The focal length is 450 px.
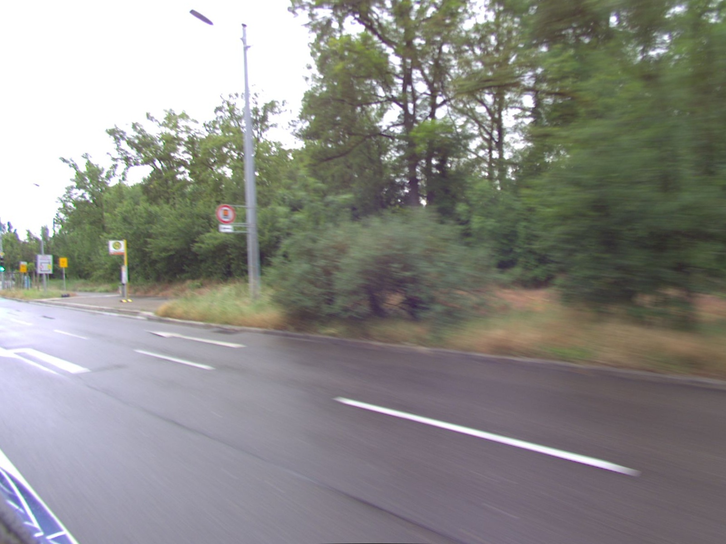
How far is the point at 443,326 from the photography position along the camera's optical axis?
861 cm

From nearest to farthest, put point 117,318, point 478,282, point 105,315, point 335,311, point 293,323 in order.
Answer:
point 478,282, point 335,311, point 293,323, point 117,318, point 105,315

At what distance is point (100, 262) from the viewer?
43.7 metres

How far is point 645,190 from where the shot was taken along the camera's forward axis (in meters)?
5.77

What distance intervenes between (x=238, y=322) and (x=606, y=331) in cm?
912

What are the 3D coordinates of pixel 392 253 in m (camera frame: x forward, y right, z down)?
(9.03, 0.59, -0.36)

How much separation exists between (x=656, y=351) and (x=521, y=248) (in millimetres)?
8902

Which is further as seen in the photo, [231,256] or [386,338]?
[231,256]

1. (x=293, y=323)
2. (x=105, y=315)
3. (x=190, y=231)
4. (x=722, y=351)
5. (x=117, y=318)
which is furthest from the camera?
(x=190, y=231)

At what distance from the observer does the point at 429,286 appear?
33.0ft

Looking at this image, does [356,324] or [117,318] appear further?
[117,318]

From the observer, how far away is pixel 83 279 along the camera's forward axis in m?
49.7

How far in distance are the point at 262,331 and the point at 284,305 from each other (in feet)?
2.86

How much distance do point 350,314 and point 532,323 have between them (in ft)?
11.8

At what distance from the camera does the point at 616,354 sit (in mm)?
6361

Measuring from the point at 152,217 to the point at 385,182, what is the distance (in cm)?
1874

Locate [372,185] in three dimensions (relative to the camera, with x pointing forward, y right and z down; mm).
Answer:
(25281, 559, -4717)

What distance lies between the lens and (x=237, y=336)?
12126mm

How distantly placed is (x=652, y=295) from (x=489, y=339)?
251 cm

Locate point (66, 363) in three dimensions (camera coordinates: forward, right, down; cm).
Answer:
(839, -536, 161)

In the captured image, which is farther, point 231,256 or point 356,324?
point 231,256

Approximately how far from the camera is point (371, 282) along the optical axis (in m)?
9.81

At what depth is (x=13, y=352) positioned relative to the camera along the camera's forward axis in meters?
9.77
